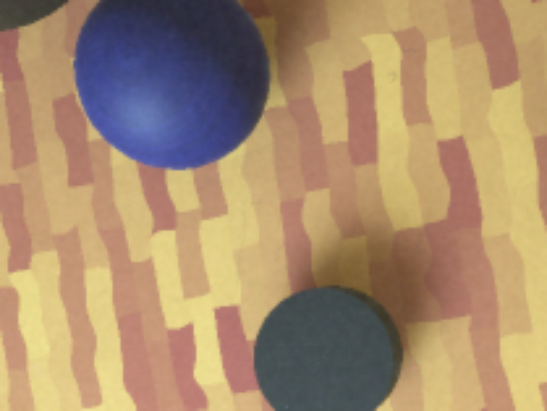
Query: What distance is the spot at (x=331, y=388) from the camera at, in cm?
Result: 26.1 centimetres
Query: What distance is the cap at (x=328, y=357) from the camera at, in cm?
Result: 26.2 centimetres
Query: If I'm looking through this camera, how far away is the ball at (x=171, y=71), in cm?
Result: 24.1 centimetres
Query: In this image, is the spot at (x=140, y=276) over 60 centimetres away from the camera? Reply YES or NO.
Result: NO
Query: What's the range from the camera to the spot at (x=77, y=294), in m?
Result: 0.308 metres
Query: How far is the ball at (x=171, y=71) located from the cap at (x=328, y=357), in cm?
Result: 9.4 centimetres
